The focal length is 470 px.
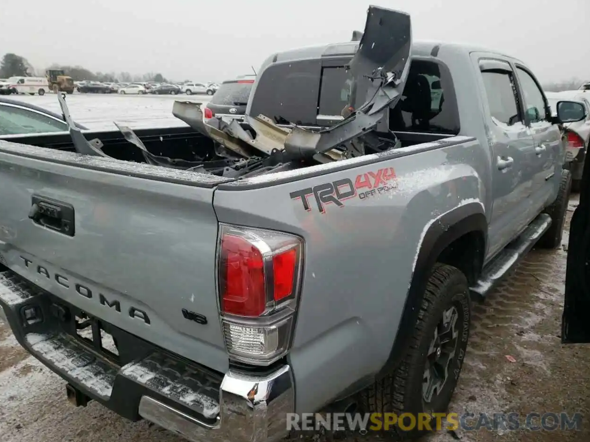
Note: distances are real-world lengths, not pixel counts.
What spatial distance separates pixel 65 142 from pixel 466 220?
99.2 inches

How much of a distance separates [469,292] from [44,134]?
9.41 feet

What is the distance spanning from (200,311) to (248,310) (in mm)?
195

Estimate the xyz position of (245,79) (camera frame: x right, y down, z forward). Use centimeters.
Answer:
(-101, -289, 951)

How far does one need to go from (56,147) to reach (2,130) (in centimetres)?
251

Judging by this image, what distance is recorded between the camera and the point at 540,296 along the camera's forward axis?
4226mm

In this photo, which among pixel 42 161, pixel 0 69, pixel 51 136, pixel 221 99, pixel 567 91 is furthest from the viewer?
pixel 0 69

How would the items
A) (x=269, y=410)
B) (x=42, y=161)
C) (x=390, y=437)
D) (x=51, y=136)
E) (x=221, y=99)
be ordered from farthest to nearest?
(x=221, y=99)
(x=51, y=136)
(x=390, y=437)
(x=42, y=161)
(x=269, y=410)

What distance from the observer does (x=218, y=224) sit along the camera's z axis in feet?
4.84

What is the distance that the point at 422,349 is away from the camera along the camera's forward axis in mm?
2181

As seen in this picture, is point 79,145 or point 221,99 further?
point 221,99

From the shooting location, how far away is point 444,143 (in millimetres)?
2427

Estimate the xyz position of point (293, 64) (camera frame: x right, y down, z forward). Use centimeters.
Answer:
(-1, -121, 360)

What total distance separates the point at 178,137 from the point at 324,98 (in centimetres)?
117

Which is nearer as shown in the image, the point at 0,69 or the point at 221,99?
the point at 221,99

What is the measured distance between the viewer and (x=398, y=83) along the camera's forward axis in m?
2.72

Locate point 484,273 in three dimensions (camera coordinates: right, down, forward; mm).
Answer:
(1323, 370, 3256)

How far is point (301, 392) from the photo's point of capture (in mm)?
1603

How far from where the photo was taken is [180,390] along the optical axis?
1664 millimetres

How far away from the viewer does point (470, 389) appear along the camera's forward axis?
9.54 ft

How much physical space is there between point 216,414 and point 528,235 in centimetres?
361

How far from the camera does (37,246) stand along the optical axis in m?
2.17
